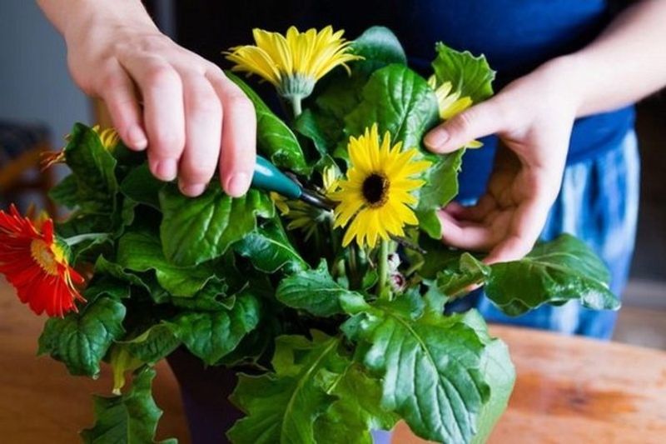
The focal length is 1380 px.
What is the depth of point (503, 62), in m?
1.562
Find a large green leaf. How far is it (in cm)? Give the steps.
Position in the image: (428, 369)
Edges: (386, 304), (469, 439)
Apparent size = sqrt((469 - 386)^2 + (439 - 304)^2) = 158 px
Physical size ≈ 11.9 cm
Depth = focal length * physical size / apparent size = 1380 * 11.9 / 158 = 103.9 cm
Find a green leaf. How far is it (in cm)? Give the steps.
Position in the image: (552, 279)
Edges: (487, 284), (607, 274)
Apparent size = sqrt((607 - 487)^2 + (284 - 274)^2) = 120 px
Physical size ≈ 10.0 cm
Depth = focal length * physical size / apparent size = 1380 * 10.0 / 120 = 115.0 cm
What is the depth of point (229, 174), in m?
1.019
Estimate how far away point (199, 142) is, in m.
1.001
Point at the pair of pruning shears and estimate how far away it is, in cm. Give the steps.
Position in the image: (286, 185)
Edges: (255, 169), (332, 208)
Apparent size = sqrt((332 - 255)^2 + (208 - 169)^2) = 86 px
Physical size ≈ 6.8 cm
Depth = focal length * physical size / apparent size = 1380 * 6.8 / 86 = 109.1 cm
